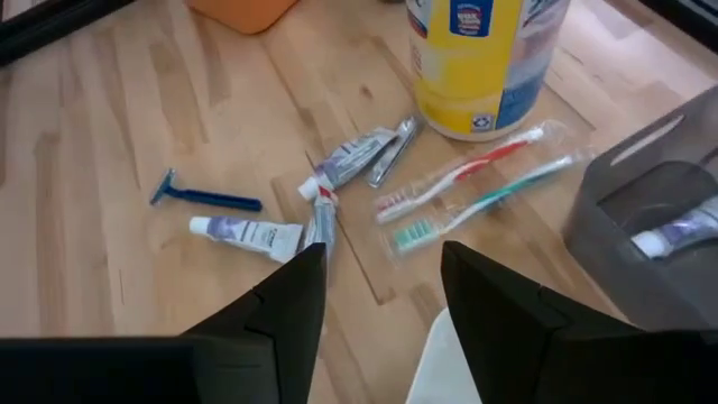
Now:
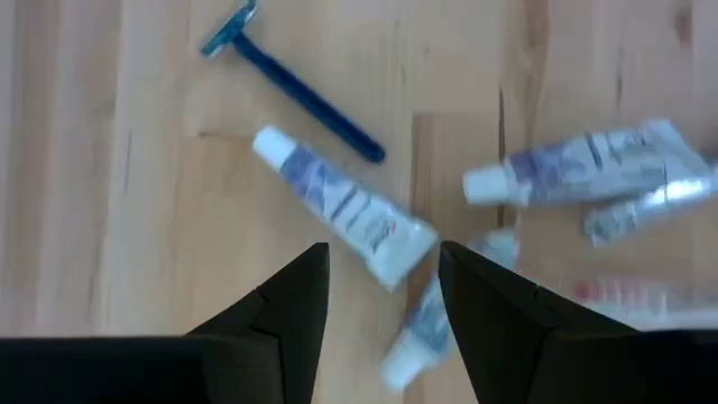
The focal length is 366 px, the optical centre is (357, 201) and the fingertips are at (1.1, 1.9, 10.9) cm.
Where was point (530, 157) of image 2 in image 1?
[320, 165]
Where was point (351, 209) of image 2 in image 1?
[250, 231]
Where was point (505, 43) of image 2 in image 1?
[298, 131]
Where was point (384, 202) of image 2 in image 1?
[266, 221]
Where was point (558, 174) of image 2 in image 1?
[334, 164]
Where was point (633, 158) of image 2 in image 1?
[362, 143]
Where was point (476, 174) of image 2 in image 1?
[302, 185]
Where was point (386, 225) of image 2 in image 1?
[271, 230]
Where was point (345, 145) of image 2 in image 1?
[241, 211]
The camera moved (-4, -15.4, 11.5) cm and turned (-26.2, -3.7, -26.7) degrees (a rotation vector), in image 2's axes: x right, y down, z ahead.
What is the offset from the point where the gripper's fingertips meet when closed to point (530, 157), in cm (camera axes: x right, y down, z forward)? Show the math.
Match in image 1: (320, 165)
Lens distortion: small
Corrected for the turn = (320, 165) rotated by (26.2, 3.7, 26.7) degrees = (406, -29)
Shift in y = -29 − 157 = -186 px
Pixels from centre = -29 − 201 = -230 px
Depth = (focal length × move down − pixels from centre × move ahead) / shift = (366 × (-15.4) − (-230) × 11.5) / (-186) = (-5636.4 − (-2645)) / (-186) = -2991.4 / (-186) = 16.1 cm
Right of the camera = (x − centre x) × depth / focal length = (530 − 357) × 16.1 / 366 = 7.6 cm
Down from the camera = (y − centre y) × depth / focal length = (157 − 201) × 16.1 / 366 = -1.9 cm
Offset = (right, down, depth) − fingertips = (7.6, -1.9, 16.1) − (1.1, 1.9, 10.9) = (6.5, -3.8, 5.2) cm
Between the fingers? no
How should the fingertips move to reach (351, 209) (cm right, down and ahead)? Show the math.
Match in image 1: (250, 231)
Lens distortion: small
Corrected for the turn = (250, 231) rotated by (26.2, 3.7, 26.7) degrees = (304, 12)
Shift in y = 12 − 209 = -197 px
Pixels from centre = 12 − 201 = -189 px
Depth = (focal length × move down − pixels from centre × move ahead) / shift = (366 × (-15.4) − (-189) × 11.5) / (-197) = (-5636.4 − (-2173.5)) / (-197) = -3462.9 / (-197) = 17.6 cm
Right of the camera = (x − centre x) × depth / focal length = (351 − 357) × 17.6 / 366 = -0.3 cm
Down from the camera = (y − centre y) × depth / focal length = (209 − 201) × 17.6 / 366 = 0.4 cm
Offset = (right, down, depth) − fingertips = (-0.3, 0.4, 17.6) − (1.1, 1.9, 10.9) = (-1.4, -1.5, 6.7) cm
Between the fingers? no
